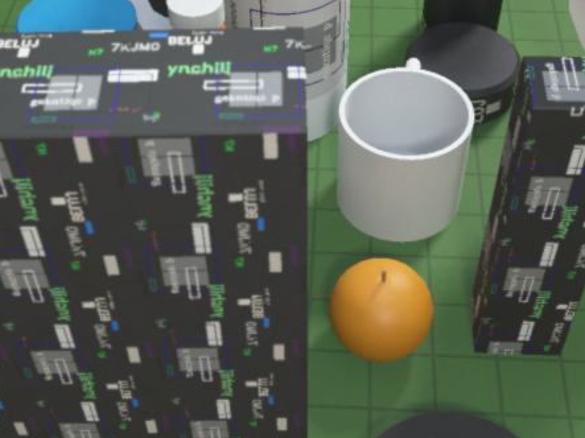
the box @ (53,256) camera depth (centimetres): 35.2
distance camera to the can @ (470,65) (centimetres): 69.5
lens-to-point at (571,44) distance (centimetres): 76.4
measured distance the mug @ (402,128) to the can @ (470,65) (centimetres): 7.8
proximity winner the point at (531,83) vs the mug @ (402,128): point at (531,83)
measured distance the box @ (53,256) to the point at (571,44) (centimetres): 53.9
distant one of the point at (324,90), the point at (79,156): point at (324,90)
depth at the point at (140,392) (centimetres): 42.5
